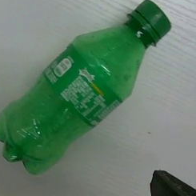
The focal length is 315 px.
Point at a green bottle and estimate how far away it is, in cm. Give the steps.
Pixel: (76, 98)
Opposite edges: (8, 161), (160, 8)
Size in pixels = √((160 - 8)² + (161 - 8)²) = 216 px
Real size ≈ 16.4 cm
Distance from the camera = focal length · real size / size in pixels = 315 · 16.4 / 216 = 23.9 cm
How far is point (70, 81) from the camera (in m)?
0.224
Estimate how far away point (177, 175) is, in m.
0.304
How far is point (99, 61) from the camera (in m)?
0.221
